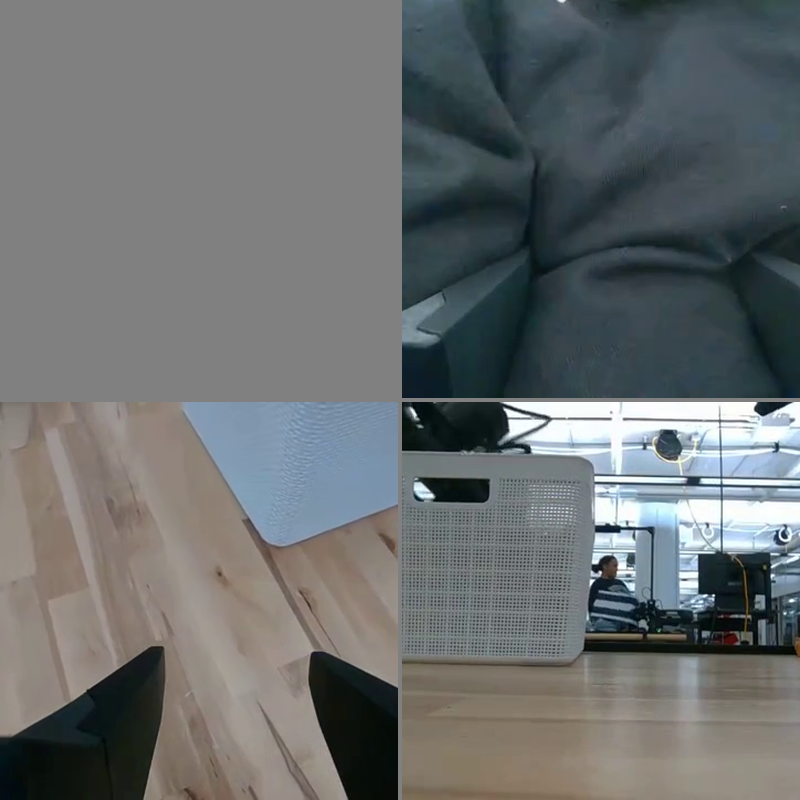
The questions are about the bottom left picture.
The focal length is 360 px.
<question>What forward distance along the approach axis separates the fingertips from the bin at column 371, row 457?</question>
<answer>around 239mm</answer>
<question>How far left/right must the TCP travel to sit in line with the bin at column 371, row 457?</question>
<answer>right by 131mm</answer>
